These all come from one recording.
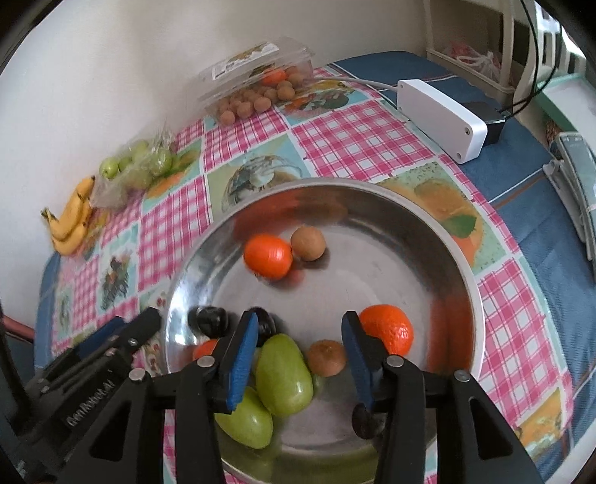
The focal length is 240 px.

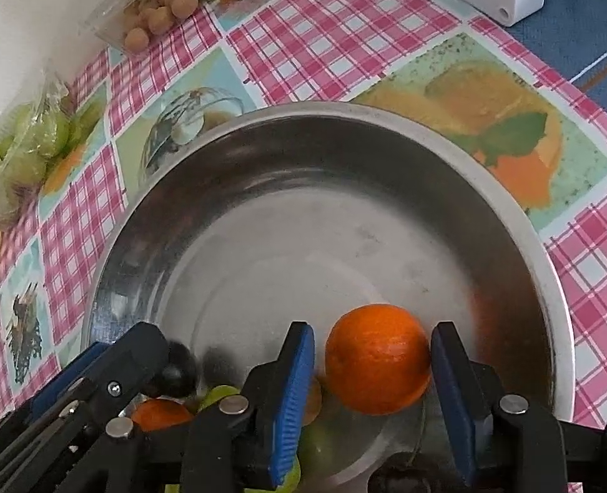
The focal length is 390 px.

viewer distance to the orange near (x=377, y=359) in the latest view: 12 centimetres
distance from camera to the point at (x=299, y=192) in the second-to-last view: 19 centimetres
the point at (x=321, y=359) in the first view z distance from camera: 13 centimetres
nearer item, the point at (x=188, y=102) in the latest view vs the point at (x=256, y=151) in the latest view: The point at (x=256, y=151) in the latest view
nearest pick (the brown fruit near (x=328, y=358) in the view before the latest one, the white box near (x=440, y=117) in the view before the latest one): The brown fruit
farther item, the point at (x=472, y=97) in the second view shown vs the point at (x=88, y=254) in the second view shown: The point at (x=88, y=254) in the second view shown
